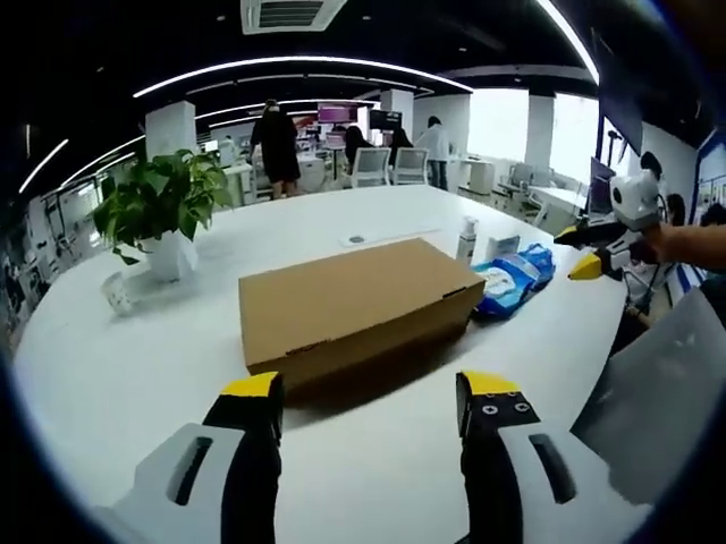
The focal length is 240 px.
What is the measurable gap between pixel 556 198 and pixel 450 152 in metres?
2.526

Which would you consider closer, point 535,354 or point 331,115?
point 535,354

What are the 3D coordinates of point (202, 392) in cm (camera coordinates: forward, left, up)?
(22.4, 22.0, -15.9)

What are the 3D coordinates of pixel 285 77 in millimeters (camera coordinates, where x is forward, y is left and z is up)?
(3736, 1893, 4233)

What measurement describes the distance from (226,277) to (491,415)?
0.534 metres

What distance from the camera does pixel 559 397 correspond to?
0.214 m

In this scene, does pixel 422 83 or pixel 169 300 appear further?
pixel 422 83

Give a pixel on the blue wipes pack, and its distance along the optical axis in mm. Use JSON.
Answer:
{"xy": [505, 283], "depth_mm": 395}

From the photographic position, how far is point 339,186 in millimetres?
3201

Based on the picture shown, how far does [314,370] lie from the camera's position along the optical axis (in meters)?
0.224

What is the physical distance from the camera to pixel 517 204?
393.1 centimetres

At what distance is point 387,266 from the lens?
318 mm

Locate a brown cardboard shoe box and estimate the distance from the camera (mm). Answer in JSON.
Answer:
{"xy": [357, 306], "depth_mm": 251}

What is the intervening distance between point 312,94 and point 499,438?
23.849 ft

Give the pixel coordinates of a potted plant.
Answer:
[159, 204]

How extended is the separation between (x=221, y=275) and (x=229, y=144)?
17.644 ft

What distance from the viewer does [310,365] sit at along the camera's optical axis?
21.6 cm

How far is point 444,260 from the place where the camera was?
0.334 m

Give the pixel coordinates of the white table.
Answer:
[136, 363]

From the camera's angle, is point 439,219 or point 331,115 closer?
point 439,219

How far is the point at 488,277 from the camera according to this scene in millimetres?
411
